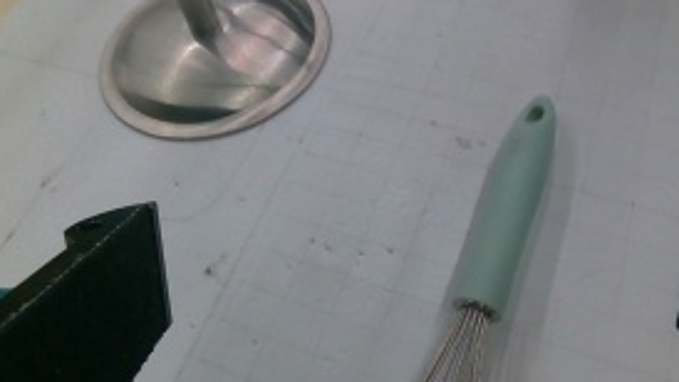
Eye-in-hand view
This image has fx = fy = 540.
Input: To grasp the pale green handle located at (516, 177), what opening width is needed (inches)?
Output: Around 1.0 inches.
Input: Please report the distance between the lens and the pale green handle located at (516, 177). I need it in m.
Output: Around 0.249 meters.
